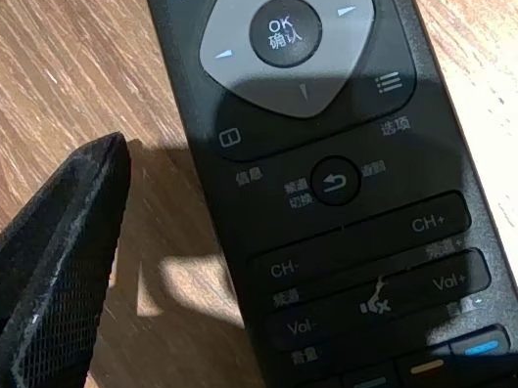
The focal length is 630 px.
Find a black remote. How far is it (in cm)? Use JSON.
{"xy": [379, 300], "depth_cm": 11.0}
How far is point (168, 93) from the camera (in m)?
0.130
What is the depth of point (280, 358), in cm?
11.2
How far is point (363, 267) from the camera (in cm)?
11.1
